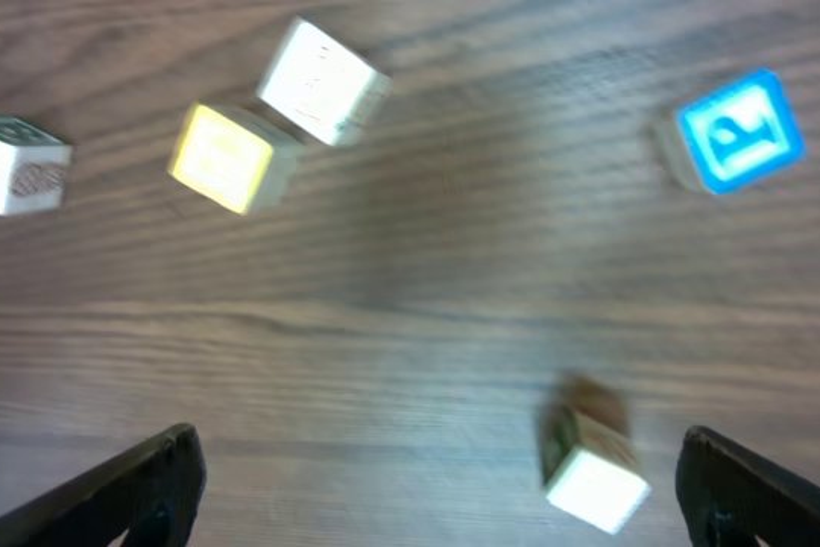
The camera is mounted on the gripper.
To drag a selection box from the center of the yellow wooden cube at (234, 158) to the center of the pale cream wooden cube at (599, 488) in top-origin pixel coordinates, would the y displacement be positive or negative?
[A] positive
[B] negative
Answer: A
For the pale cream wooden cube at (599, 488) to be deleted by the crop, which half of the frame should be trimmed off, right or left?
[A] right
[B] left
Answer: A
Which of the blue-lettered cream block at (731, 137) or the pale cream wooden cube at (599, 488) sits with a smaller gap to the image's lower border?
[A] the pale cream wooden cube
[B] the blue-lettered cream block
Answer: A
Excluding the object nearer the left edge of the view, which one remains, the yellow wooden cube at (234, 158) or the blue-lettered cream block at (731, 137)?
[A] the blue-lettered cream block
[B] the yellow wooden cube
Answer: A
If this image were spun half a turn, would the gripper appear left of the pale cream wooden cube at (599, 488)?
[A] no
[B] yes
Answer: A
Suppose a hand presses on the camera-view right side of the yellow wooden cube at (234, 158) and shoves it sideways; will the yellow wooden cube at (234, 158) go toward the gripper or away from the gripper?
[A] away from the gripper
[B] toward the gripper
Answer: A
